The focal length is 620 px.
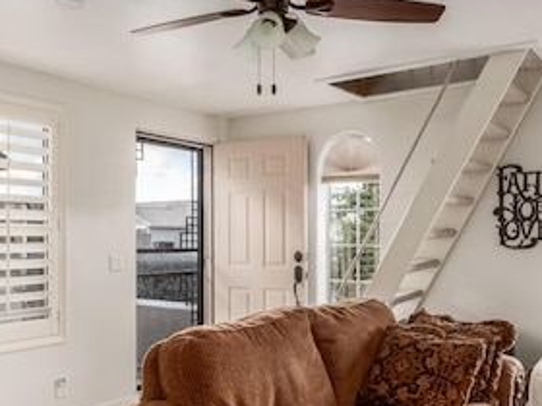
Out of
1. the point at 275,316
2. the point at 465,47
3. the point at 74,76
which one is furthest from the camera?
the point at 74,76

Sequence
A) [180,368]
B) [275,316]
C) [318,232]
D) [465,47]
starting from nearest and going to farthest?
[180,368] → [275,316] → [465,47] → [318,232]

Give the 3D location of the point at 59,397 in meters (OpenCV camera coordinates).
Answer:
(-1.44, 1.34, 4.25)

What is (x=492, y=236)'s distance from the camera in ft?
13.9

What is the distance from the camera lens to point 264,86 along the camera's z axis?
4.44m

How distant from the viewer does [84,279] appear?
4.46 meters

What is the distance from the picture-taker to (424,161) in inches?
179

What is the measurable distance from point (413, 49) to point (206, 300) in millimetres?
2968

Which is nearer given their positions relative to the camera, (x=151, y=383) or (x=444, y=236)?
(x=151, y=383)

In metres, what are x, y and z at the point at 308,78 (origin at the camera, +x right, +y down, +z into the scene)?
(0.27, -0.85, 4.30)

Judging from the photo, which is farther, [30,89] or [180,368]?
[30,89]

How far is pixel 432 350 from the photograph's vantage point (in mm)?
2690

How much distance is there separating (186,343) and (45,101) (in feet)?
8.68

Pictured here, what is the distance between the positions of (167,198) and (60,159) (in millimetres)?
1761

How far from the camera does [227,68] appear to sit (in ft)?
13.4

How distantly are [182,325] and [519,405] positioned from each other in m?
3.72

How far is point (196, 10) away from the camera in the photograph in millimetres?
3046

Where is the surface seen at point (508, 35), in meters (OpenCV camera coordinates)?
(1.30, -0.91, 3.37)

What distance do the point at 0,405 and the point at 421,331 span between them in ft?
8.80

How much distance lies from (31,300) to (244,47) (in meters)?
2.52

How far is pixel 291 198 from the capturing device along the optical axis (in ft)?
16.7

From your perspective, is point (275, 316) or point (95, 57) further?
point (95, 57)

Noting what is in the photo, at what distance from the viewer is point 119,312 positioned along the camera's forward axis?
4685 mm
